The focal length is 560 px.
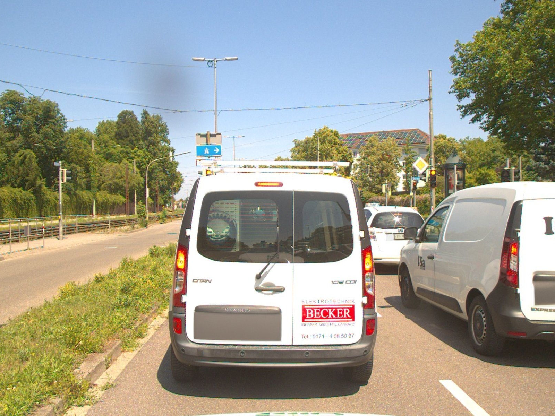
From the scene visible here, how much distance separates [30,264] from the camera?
15.5m

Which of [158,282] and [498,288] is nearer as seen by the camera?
[498,288]

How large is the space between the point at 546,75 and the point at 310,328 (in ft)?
124

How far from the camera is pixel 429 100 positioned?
40.8 metres

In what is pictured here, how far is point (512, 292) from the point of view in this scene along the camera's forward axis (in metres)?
5.52

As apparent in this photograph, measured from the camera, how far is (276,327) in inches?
171

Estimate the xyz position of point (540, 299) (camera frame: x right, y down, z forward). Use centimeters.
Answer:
(253, 84, 541)

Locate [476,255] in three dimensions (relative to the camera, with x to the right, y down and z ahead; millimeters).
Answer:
(2197, 499, 6229)

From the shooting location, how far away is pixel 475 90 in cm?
4063

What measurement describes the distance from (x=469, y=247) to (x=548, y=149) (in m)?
59.1

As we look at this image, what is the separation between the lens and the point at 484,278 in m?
5.94

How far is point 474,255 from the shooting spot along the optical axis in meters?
6.22

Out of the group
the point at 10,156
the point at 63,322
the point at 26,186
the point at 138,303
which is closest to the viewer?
the point at 63,322

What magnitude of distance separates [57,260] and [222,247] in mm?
13494

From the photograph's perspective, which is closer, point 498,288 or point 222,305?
point 222,305

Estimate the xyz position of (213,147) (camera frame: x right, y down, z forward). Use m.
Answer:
(-2.98, -2.68, 26.16)

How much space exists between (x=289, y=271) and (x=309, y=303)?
29cm

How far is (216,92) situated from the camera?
28.6 meters

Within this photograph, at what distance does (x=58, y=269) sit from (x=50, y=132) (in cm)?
5475

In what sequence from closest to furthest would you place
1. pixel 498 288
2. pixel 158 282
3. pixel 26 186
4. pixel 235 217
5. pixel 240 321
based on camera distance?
pixel 240 321 < pixel 235 217 < pixel 498 288 < pixel 158 282 < pixel 26 186

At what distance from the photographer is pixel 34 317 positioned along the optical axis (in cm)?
673

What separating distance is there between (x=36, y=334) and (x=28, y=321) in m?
0.90
